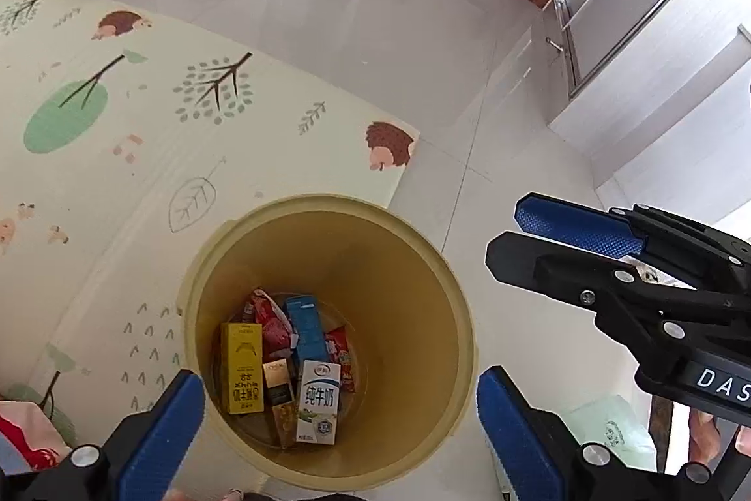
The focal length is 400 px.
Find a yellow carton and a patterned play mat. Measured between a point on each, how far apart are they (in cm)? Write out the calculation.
Yellow carton: pixel (243, 369), depth ≈ 50.7 cm
Patterned play mat: pixel (79, 107), depth ≈ 65.0 cm
Offset in the image plane ≈ 62.0 cm
Depth offset = 65.0 − 50.7 = 14.3 cm
Distance = √(offset in the image plane² + depth offset²) = √(62.0² + 14.3²) = 63.6 cm
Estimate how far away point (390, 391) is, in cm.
51.4
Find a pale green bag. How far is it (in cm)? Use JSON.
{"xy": [600, 433], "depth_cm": 49.2}
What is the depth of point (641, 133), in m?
0.881
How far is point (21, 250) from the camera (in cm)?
52.0
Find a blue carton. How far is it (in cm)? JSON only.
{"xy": [305, 319], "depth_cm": 56.8}
